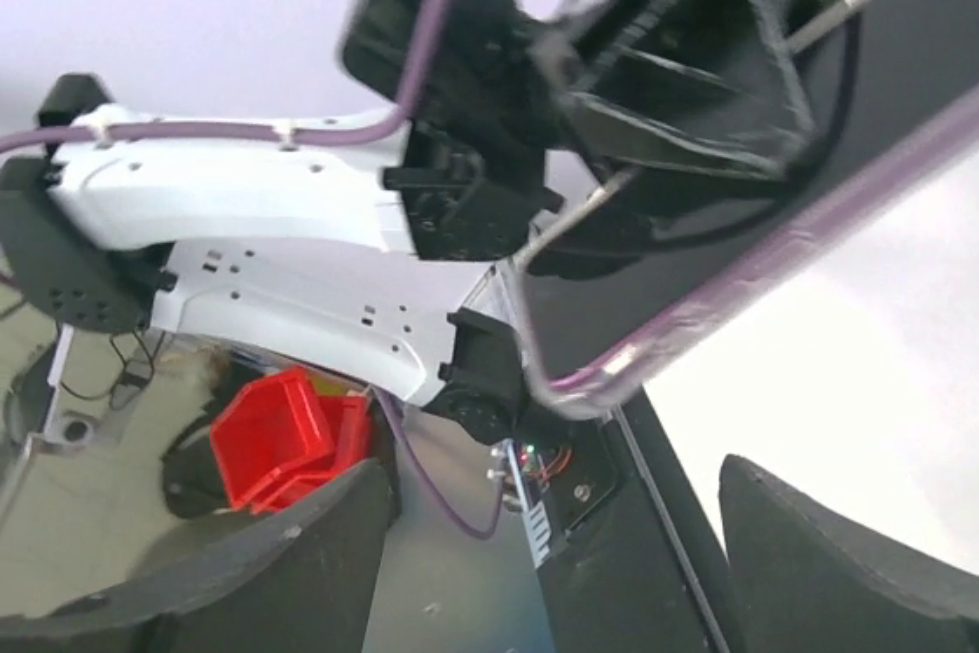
Prompt: Determine if the phone is positioned left of the end effector. Yes or no?
Response: No

Prompt: Moving forward 11 cm along where it's aimed, does the hand stay short of the phone? Yes or no?
Response: No

